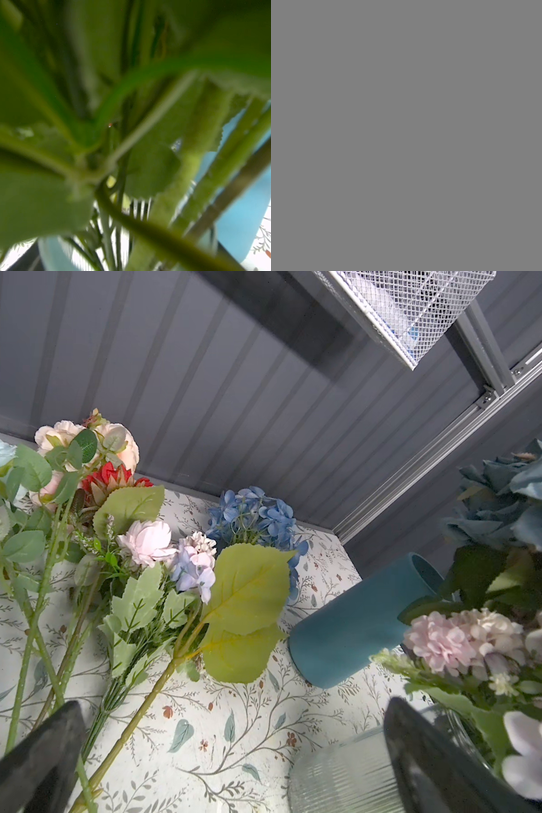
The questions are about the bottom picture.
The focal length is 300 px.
left/right distance from the fingertips to the flowers located at <147, 543> Approximately 3.1 inches to the left.
In a straight line, how far is the teal vase located at <357, 618> from the fingertips? 13.2 inches.
What is the forward (approach-axis) distance from the jaw tips to the flowers located at <147, 543>? Roughly 7.9 inches ahead of the tips.
